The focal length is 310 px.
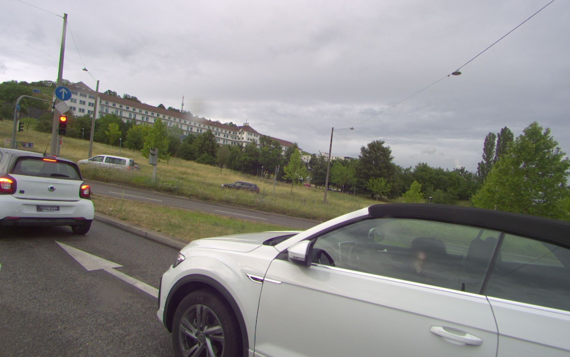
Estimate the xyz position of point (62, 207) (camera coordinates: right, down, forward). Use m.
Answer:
(-4.11, 0.52, 5.69)

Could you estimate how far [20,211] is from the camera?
17.2 feet

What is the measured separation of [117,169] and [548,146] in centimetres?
3575

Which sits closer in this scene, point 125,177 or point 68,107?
point 68,107

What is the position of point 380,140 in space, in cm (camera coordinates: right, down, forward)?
(2422, -930, 7763)

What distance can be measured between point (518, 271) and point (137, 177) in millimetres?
23361

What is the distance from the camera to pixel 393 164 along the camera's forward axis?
251ft

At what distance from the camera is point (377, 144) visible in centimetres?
7745

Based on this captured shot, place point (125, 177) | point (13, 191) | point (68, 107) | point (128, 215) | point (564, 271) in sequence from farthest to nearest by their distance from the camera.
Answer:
point (125, 177)
point (68, 107)
point (128, 215)
point (13, 191)
point (564, 271)

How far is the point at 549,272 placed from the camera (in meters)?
2.42

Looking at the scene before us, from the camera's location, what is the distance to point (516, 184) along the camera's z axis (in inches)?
1031

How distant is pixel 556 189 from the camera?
78.7 feet

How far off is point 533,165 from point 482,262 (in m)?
30.7

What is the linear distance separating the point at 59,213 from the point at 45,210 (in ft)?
0.73

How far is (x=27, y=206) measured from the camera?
209 inches

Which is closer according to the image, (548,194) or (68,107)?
(68,107)

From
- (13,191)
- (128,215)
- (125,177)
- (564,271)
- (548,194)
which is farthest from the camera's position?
(548,194)

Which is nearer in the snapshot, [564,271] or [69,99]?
[564,271]

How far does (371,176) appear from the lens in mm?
75107

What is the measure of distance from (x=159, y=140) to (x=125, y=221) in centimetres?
4055

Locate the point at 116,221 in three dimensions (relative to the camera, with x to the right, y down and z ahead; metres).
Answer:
(-4.24, 1.05, 7.70)

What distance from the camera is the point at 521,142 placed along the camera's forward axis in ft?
87.6

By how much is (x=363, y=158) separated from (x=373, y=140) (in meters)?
4.98
